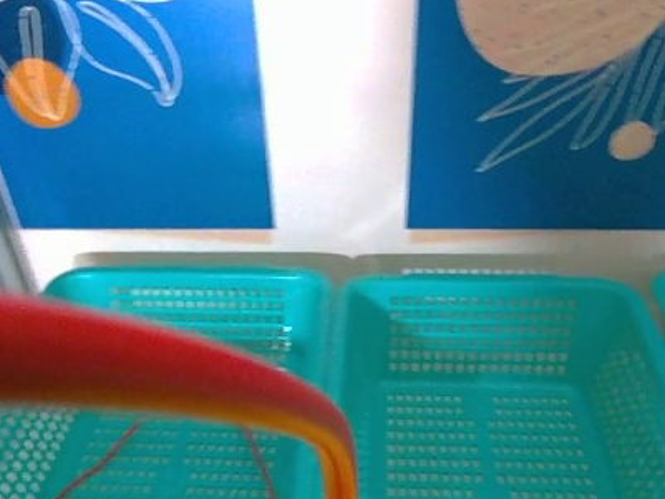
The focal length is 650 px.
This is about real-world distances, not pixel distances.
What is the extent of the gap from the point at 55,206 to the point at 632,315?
0.529m

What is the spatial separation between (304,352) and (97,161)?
256 millimetres

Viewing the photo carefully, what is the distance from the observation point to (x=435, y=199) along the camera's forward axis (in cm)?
60.0

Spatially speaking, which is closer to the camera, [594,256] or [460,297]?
[460,297]

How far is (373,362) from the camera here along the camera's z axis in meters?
0.605

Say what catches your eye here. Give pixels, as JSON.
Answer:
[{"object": "red cable", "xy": [52, 347]}]

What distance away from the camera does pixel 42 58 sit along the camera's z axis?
0.546m

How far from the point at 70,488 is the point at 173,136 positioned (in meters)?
0.310

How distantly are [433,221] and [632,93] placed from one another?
0.639ft

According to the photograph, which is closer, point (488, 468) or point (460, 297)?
point (488, 468)

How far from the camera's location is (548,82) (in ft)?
1.763

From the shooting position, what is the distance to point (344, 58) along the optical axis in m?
0.535

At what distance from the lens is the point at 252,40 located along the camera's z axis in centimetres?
53.1

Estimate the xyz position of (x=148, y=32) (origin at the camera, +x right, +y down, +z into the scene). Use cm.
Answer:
(-14.6, -17.1, 53.1)

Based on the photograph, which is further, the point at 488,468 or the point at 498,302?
the point at 498,302

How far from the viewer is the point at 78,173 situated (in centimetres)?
60.2

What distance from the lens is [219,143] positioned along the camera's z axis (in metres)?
0.580

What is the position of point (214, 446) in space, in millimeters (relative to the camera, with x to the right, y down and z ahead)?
(-103, 173, 558)
